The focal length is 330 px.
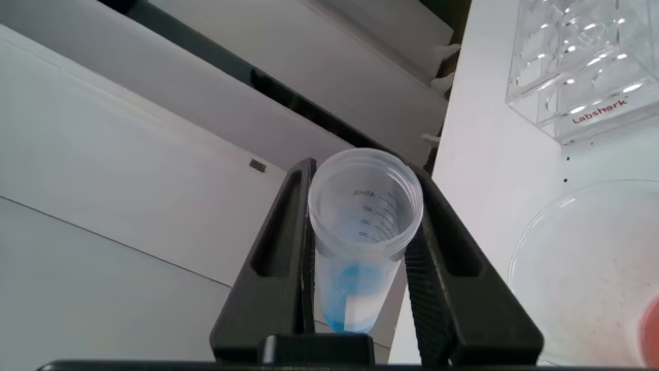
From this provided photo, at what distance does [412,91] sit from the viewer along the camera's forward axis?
1733mm

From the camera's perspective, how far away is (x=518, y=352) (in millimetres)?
63

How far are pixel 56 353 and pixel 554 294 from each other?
1.147 meters

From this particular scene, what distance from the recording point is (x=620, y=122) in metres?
0.248

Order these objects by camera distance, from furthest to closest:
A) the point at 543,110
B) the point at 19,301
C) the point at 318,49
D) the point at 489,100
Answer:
the point at 318,49 → the point at 19,301 → the point at 489,100 → the point at 543,110

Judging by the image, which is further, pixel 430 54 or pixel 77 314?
pixel 430 54

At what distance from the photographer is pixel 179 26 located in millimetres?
1451

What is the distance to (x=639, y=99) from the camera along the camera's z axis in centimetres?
23.2

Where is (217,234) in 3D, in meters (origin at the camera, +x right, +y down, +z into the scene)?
(-0.309, 0.146, 0.972)

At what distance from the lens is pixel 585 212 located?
5.81 inches

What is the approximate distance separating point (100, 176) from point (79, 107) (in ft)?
0.603

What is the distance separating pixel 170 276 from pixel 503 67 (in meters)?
1.002

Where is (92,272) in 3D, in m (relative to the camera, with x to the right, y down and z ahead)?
(-0.657, 0.250, 0.935)

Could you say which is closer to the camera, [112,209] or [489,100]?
[489,100]

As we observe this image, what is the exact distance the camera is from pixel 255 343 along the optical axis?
2.48 inches

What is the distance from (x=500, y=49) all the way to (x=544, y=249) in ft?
1.264

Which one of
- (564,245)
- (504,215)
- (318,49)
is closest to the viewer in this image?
(564,245)

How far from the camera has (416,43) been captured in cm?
213.3

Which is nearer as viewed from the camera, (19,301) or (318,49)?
(19,301)

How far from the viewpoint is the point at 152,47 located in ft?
3.283

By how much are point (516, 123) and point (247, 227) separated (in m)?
0.768

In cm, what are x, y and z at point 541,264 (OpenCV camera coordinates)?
(10.0, 3.7, 15.2)

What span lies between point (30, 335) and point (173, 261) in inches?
14.75
